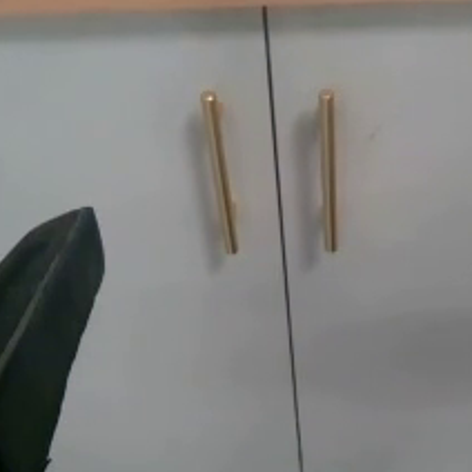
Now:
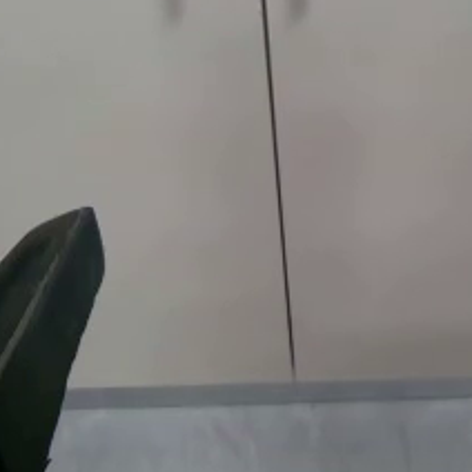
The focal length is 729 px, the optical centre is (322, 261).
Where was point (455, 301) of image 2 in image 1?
[434, 438]
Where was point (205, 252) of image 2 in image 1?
[234, 409]
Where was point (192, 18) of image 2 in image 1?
[230, 272]
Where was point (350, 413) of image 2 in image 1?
out of view
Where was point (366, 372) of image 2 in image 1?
out of view
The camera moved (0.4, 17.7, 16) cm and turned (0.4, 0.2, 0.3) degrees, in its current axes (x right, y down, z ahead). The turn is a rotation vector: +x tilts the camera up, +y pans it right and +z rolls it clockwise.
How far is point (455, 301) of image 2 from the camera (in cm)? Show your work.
Same point in image 1: (434, 438)
Lens distortion: small
With the camera's turn undone = (434, 438) rotated by (-0.4, -0.2, -0.3) degrees = (433, 443)
Parallax in y = 443 - 301 = 142 px
Pixels from centre = 443 - 261 = 182 px
Depth = (focal length * move down - pixels from centre * move ahead) / parallax = (729 * 17.7 - 182 * 16) / 142 = (12903.3 - 2912) / 142 = 9991.3 / 142 = 70.4 cm
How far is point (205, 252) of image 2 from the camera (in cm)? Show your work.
Same point in image 1: (234, 409)
Lens distortion: small
With the camera's turn undone = (234, 409) rotated by (-0.4, -0.2, -0.3) degrees = (232, 415)
Parallax in y = 415 - 252 = 163 px
Pixels from centre = 415 - 261 = 154 px
Depth = (focal length * move down - pixels from centre * move ahead) / parallax = (729 * 17.7 - 154 * 16) / 163 = (12903.3 - 2464) / 163 = 10439.3 / 163 = 64.0 cm
